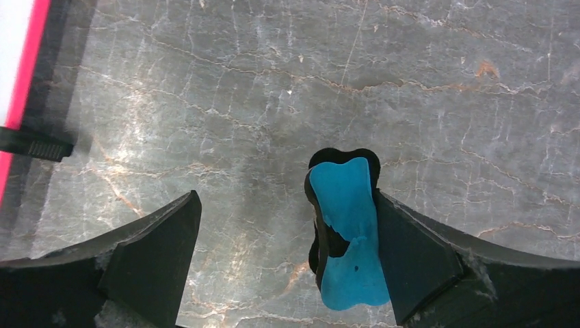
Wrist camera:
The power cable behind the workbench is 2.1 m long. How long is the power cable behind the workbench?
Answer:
2.1 m
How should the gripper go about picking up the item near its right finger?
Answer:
Centre the open fingers over it, then close them gently on its narrow middle.
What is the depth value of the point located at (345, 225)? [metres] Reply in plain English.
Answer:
Somewhere near 0.133 metres.
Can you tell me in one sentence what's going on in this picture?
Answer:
Two dark gripper fingers reach over a grey, veined stone-like surface, with a blue and black object by the right finger and part of a white object with a pink edge at the left.
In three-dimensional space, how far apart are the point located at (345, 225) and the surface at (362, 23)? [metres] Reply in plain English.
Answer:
It comes to 0.148 metres.
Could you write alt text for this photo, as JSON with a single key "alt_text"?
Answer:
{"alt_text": "View from above of two dark gripper fingers and a blue and black object on a grey marbled surface, with a pink-edged white item at the left."}
